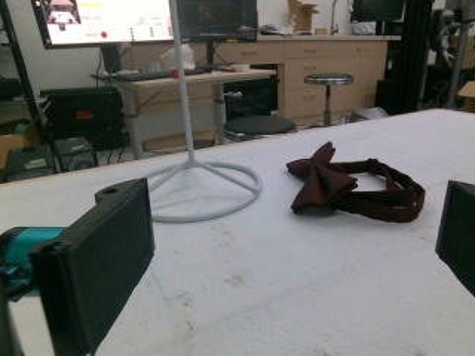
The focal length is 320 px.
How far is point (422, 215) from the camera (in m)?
0.271
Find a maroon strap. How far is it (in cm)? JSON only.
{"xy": [392, 203], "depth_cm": 25.9}
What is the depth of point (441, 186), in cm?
32.5
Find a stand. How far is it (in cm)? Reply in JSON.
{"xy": [253, 186], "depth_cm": 32.7}
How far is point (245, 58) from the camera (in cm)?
266.4
